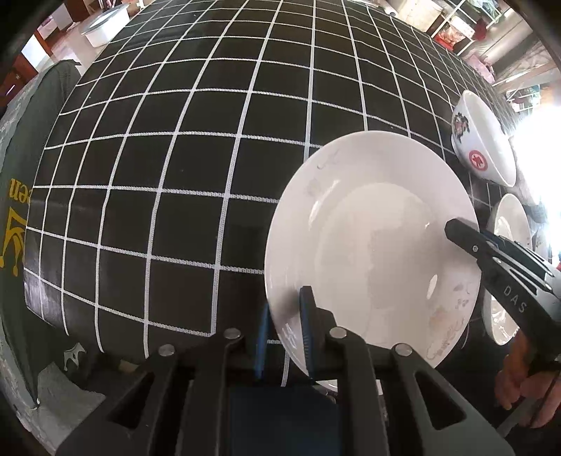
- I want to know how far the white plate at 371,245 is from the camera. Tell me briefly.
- The depth of the white plate at 371,245 is 14.0 cm.
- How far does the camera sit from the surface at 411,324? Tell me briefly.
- The surface at 411,324 is at a depth of 13.4 cm.
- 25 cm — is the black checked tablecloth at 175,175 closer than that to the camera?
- Yes
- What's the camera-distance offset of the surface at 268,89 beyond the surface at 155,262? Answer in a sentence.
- Compared with the surface at 155,262, the surface at 268,89 is farther from the lens by 2.5 cm.
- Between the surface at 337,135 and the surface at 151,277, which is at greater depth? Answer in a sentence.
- Out of the surface at 337,135 and the surface at 151,277, the one further from the camera is the surface at 337,135.
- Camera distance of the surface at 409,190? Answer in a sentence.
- Measured from the camera, the surface at 409,190 is 14.4 cm away.
